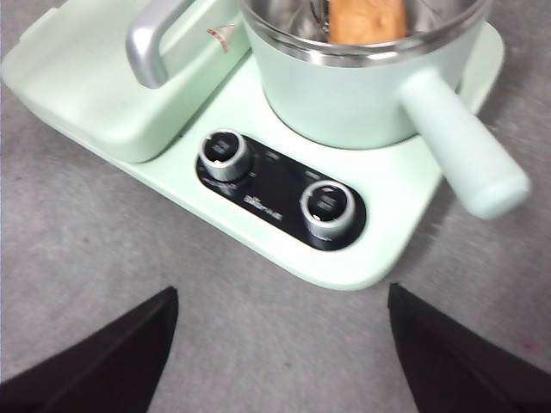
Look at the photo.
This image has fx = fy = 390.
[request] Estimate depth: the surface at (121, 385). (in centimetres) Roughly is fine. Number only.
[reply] 9
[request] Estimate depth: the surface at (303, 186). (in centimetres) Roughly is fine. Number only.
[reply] 27
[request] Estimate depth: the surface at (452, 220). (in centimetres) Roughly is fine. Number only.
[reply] 31
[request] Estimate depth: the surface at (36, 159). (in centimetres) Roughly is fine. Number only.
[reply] 40
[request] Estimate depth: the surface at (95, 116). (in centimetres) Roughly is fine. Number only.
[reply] 29
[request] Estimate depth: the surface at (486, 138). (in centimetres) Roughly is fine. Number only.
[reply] 20
